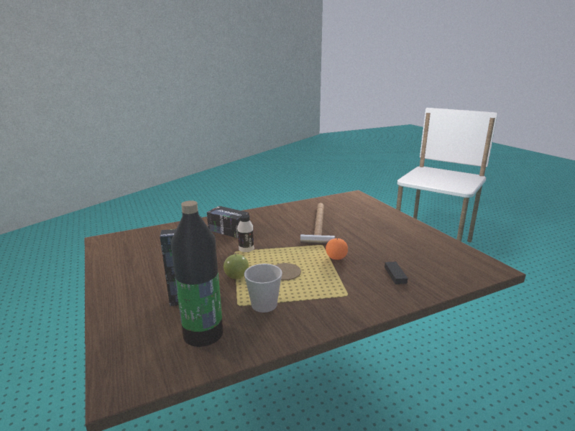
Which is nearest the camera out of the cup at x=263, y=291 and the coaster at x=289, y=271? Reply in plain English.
For the cup at x=263, y=291 versus the coaster at x=289, y=271, closer to the camera is the cup.
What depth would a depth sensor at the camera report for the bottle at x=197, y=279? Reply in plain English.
Measured from the camera, the bottle at x=197, y=279 is 0.79 meters away.
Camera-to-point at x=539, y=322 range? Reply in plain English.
The z-distance from the camera to the point at x=539, y=322 is 1.88 meters.
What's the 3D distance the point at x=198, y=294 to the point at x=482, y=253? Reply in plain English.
In the real scene, the point at x=198, y=294 and the point at x=482, y=253 are separated by 0.89 meters, point to point.
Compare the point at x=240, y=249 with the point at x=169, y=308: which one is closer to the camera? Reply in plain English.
From the camera's viewpoint, the closer of the point at x=240, y=249 and the point at x=169, y=308 is the point at x=169, y=308.
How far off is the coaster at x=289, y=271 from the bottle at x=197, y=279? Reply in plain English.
Going straight from the bottle at x=197, y=279 to the coaster at x=289, y=271 covers 0.39 meters.
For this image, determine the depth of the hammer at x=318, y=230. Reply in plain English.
The camera is separated from the hammer at x=318, y=230 by 1.33 meters.
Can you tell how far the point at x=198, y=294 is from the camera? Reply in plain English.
Relative to the camera, the point at x=198, y=294 sits at a depth of 0.80 meters.
